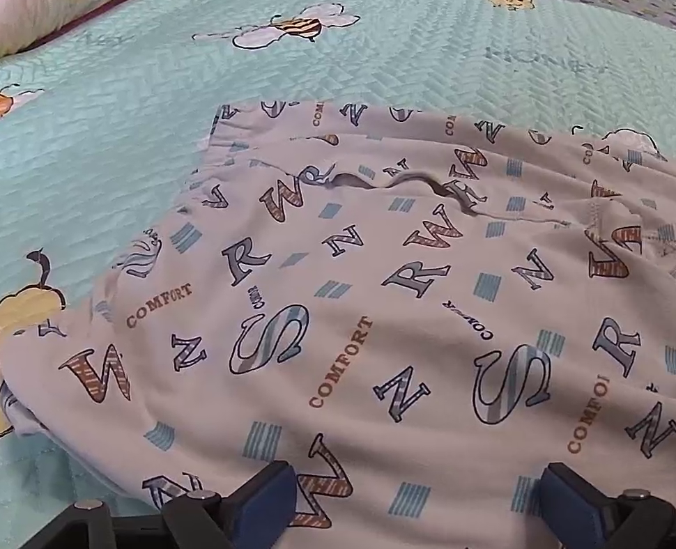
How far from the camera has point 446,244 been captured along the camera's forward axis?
21.6cm

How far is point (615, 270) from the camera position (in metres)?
0.186

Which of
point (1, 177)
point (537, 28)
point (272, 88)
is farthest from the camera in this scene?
point (537, 28)

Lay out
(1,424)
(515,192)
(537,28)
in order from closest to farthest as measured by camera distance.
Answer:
(1,424), (515,192), (537,28)

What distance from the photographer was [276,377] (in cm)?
16.5

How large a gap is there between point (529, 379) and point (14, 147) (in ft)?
1.348

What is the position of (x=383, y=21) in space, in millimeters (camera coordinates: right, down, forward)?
(42, -292, 544)

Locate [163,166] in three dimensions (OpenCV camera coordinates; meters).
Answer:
(-0.112, -0.070, 0.313)

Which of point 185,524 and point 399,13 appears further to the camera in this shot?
point 399,13

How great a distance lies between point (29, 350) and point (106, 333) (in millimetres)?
30

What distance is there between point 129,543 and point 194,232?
0.495 feet

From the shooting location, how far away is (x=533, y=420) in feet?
0.483

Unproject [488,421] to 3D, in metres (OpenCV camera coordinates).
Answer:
(0.046, 0.045, 0.149)

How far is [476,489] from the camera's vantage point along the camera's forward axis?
0.134 m

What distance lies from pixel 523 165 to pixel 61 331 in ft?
0.792

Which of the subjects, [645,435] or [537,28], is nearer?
[645,435]

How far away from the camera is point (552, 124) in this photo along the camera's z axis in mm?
350

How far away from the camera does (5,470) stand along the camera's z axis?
0.156 metres

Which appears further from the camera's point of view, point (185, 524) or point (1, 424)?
point (1, 424)

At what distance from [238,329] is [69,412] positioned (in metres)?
0.068

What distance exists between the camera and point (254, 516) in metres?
0.104

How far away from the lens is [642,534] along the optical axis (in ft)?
0.229

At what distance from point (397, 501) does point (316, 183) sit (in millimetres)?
175
